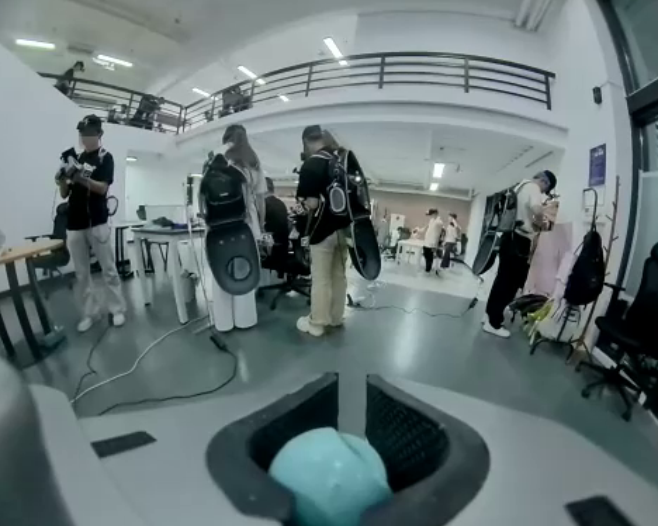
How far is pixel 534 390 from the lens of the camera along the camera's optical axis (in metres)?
0.871

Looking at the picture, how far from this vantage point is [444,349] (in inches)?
56.39

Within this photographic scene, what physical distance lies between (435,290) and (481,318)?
95.8 centimetres

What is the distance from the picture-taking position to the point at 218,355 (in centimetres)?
129.5

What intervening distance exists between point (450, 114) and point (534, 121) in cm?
115.6

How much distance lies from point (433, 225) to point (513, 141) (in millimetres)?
2451

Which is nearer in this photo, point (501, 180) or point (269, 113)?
point (269, 113)

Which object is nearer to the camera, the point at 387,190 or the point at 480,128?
the point at 480,128

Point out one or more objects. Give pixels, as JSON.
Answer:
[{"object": "teal mop handle", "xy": [328, 483]}]

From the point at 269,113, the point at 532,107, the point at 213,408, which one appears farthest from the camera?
the point at 269,113

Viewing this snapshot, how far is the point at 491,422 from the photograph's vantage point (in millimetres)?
741

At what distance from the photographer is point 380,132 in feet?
9.926

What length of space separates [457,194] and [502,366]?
15.328 feet

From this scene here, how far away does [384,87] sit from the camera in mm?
2410

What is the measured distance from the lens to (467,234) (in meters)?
4.624

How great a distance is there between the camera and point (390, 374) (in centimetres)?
118.7

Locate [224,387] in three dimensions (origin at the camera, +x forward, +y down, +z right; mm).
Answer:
(1024, 667, -587)

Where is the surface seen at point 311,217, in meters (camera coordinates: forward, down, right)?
(1.363, -0.294, -0.116)
